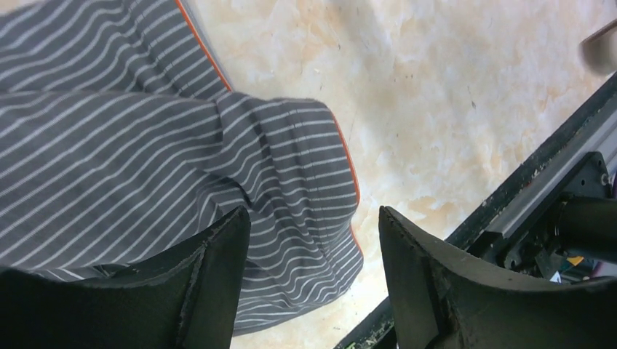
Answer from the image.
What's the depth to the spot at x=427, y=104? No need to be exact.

approximately 0.26 m

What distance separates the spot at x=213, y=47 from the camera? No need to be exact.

approximately 0.19 m

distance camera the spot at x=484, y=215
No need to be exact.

approximately 0.33 m

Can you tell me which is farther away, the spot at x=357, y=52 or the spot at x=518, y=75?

the spot at x=518, y=75

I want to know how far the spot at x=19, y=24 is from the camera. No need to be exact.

approximately 0.15 m

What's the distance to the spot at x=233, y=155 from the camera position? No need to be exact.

approximately 0.15 m

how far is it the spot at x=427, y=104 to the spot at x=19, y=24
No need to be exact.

approximately 0.26 m

